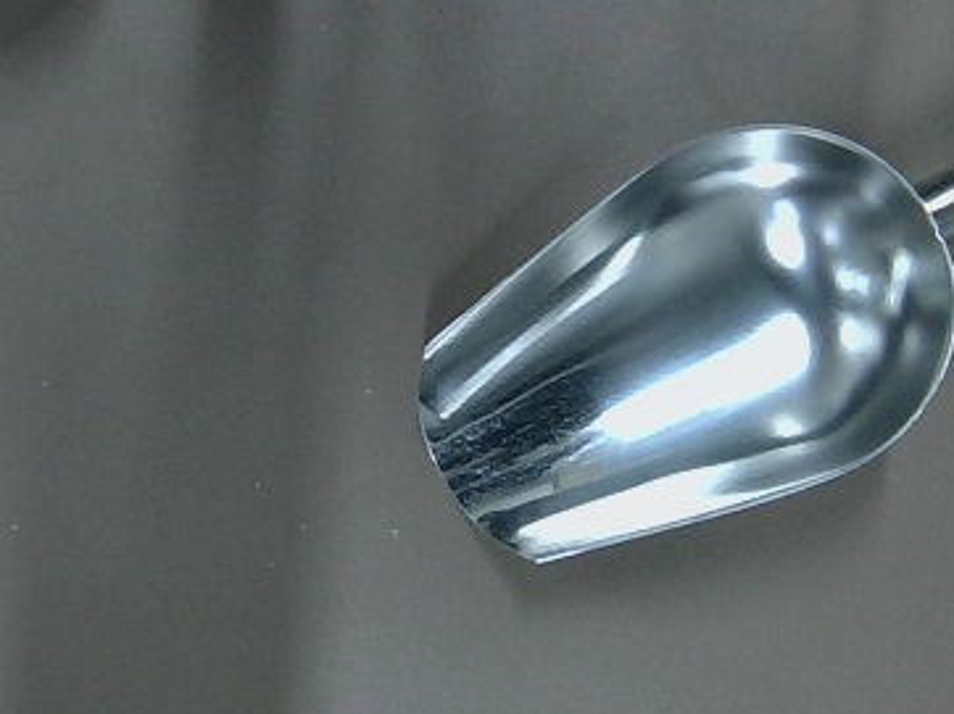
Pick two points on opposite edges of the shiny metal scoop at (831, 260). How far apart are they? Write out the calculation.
Physical size ≈ 9.0 cm
Edge pixels: (786, 124), (893, 444)
Size in pixels = sqrt((893 - 786)^2 + (444 - 124)^2) = 337 px
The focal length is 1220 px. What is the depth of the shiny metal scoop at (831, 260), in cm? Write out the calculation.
Distance from the camera = focal length * physical size / size in pixels = 1220 * 9.0 / 337 = 32.6 cm
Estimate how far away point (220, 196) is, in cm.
37.0
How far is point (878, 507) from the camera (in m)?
0.357
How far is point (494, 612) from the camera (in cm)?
36.1
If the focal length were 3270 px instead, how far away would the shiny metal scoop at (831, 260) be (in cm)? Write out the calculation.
Distance from the camera = focal length * physical size / size in pixels = 3270 * 9.0 / 337 = 87.3 cm
